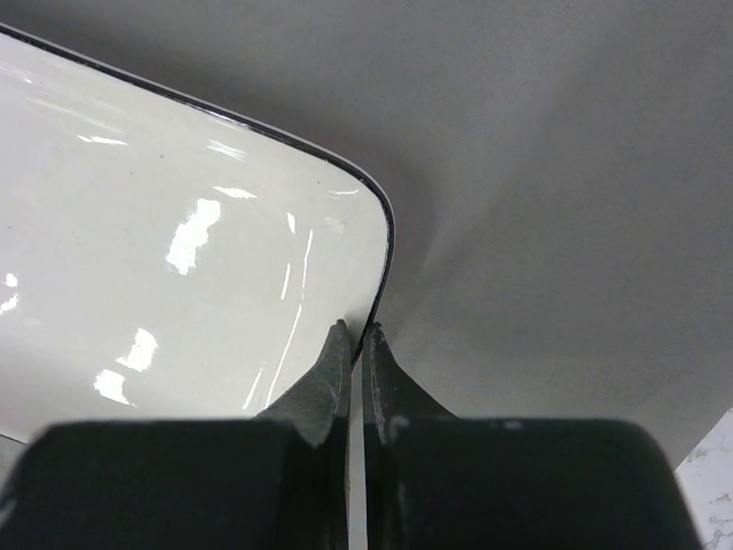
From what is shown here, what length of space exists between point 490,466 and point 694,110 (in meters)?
0.16

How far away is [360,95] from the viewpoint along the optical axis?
148 millimetres

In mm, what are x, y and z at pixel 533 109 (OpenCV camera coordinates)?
(54, -54, 143)

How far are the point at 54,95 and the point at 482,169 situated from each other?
14.7 cm

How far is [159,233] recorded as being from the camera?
0.543 feet

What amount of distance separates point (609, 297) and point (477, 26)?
0.10m

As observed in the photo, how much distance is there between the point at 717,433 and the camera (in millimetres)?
181

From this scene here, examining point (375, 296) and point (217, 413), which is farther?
point (217, 413)

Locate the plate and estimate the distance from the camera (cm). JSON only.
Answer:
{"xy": [172, 228], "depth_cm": 16.4}

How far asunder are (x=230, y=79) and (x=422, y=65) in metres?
0.06

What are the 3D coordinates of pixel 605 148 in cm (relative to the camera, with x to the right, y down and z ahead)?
(7.9, -4.2, 14.5)

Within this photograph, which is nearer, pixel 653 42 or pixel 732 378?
pixel 653 42

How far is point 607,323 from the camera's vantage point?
6.59 inches

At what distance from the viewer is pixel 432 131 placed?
14.9cm

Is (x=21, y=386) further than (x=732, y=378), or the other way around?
(x=21, y=386)

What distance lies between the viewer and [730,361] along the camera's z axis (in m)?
0.17

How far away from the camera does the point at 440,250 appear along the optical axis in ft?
0.54

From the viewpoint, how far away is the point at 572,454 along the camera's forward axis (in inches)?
1.27
